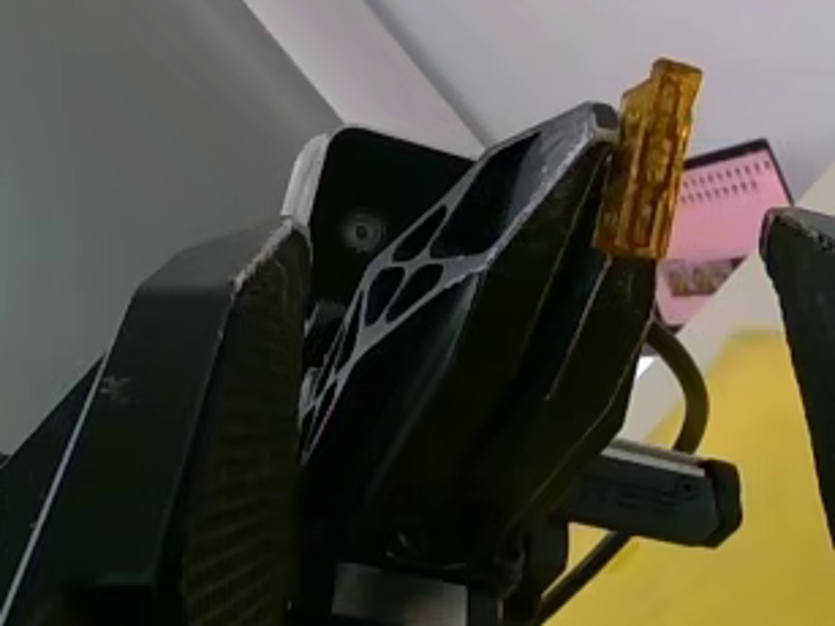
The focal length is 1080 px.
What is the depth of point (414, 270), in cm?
11.7
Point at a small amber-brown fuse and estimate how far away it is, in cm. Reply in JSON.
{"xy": [656, 164], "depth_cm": 9.6}
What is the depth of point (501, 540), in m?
0.12
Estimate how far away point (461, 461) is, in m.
0.11
